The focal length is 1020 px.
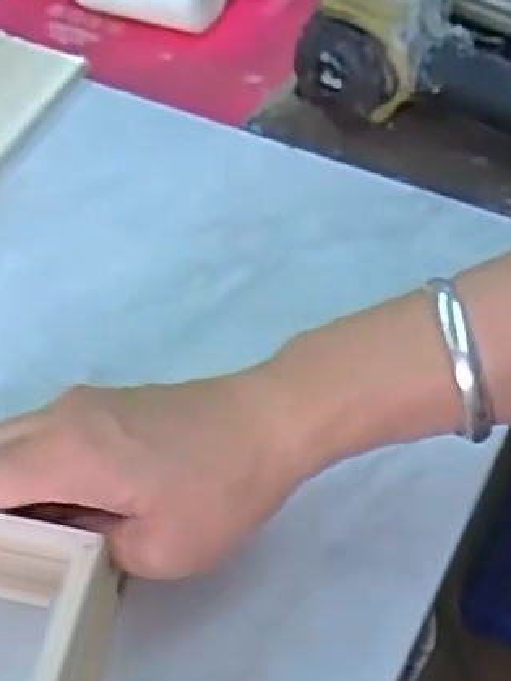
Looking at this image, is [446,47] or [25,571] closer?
[25,571]

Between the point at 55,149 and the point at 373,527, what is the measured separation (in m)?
0.291

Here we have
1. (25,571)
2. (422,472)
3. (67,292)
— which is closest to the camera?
(25,571)

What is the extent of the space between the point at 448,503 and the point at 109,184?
0.861 ft

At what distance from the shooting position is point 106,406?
0.370 meters

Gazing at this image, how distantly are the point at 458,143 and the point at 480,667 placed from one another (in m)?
0.676

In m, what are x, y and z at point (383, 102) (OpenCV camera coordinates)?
(0.071, -0.131, 0.587)

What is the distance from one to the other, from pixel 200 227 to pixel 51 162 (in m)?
0.097

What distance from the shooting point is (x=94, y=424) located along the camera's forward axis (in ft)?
1.182

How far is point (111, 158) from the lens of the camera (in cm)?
58.0

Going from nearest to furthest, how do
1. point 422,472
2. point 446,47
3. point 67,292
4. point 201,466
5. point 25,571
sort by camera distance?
point 201,466 → point 25,571 → point 422,472 → point 67,292 → point 446,47

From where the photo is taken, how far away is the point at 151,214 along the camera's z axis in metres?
0.552

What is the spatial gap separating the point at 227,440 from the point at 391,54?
0.304 metres

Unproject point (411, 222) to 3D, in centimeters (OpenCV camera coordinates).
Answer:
(8.2, -6.1, 54.7)

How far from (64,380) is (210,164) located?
15.7 centimetres

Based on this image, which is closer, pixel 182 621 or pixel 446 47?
pixel 182 621

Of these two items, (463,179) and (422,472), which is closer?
(422,472)

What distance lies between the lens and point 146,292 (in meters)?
0.518

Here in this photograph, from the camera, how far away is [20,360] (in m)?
0.495

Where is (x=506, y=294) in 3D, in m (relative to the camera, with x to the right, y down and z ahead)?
(0.088, -0.016, 0.361)

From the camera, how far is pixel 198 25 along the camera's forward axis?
0.672 m

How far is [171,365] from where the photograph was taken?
50.1cm

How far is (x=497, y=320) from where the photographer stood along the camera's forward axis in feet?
1.174
